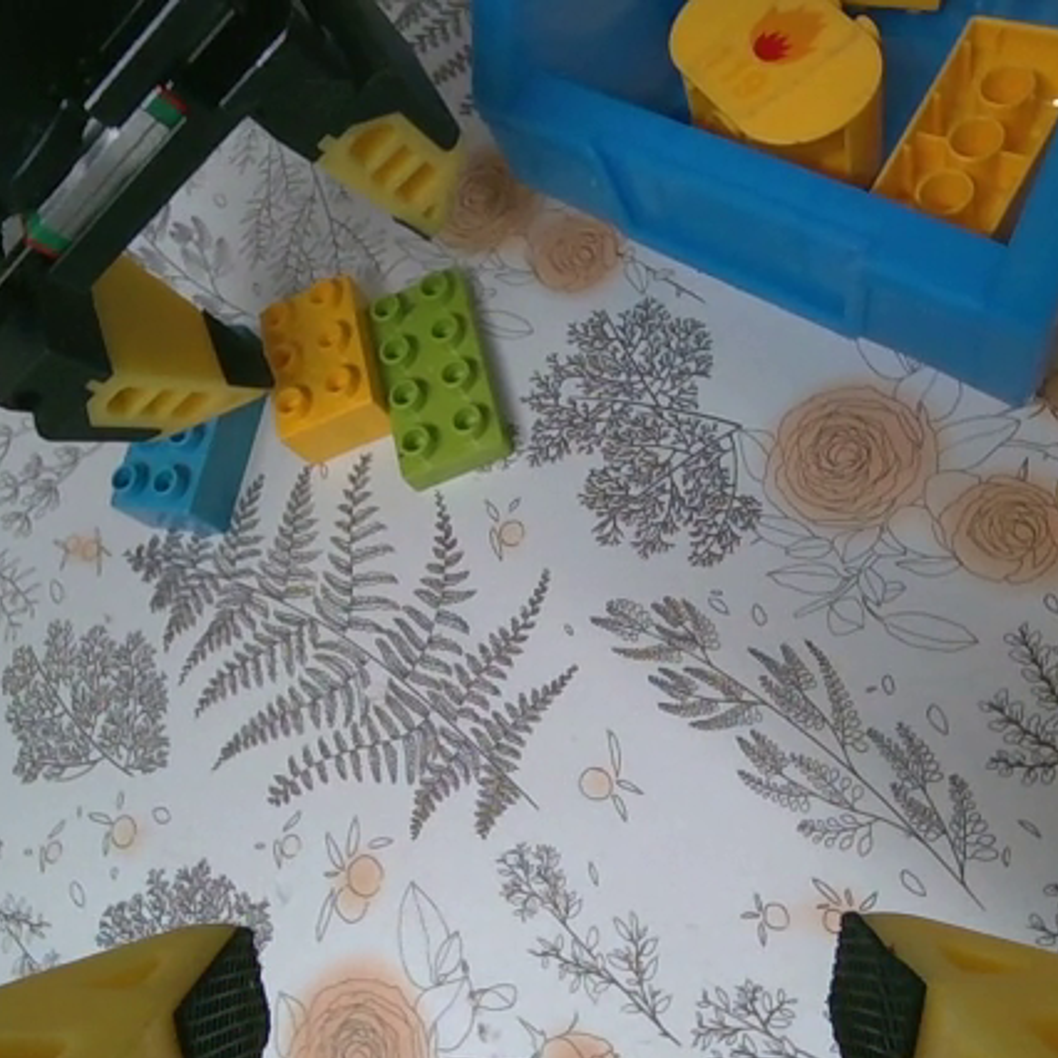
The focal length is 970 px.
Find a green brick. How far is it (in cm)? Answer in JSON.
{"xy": [448, 428], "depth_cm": 27.6}
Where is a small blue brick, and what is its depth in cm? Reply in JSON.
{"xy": [177, 483], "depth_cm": 28.6}
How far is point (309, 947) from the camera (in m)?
0.254
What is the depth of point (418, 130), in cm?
21.0
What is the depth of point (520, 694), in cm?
25.5
